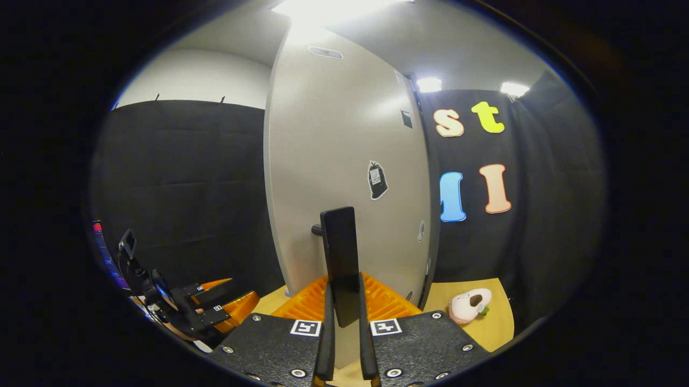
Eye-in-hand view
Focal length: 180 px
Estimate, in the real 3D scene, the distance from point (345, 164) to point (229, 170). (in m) 1.164
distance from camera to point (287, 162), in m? 0.128
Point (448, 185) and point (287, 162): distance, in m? 0.918
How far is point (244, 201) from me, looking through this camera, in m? 1.075
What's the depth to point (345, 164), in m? 0.176
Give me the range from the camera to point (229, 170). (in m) 0.993
